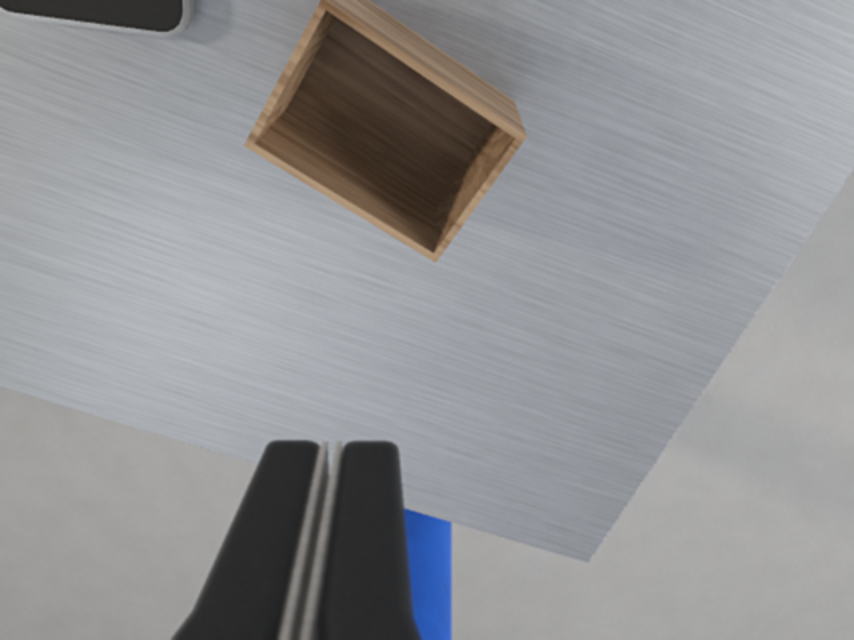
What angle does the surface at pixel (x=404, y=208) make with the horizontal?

90 degrees

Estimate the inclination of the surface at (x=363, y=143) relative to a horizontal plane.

0 degrees

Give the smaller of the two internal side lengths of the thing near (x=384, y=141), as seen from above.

48 mm

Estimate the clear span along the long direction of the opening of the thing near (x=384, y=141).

70 mm

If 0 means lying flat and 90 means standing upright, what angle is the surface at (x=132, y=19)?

0 degrees

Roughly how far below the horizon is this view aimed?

62 degrees

